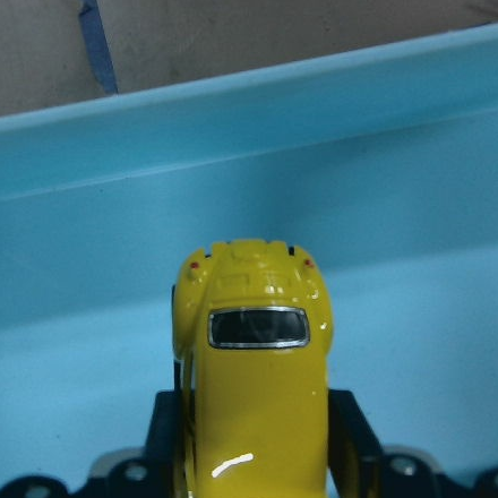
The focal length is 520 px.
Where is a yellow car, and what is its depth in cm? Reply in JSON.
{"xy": [251, 303], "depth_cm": 14.4}
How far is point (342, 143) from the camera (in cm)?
23.1
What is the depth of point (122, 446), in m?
0.241
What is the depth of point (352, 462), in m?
0.129
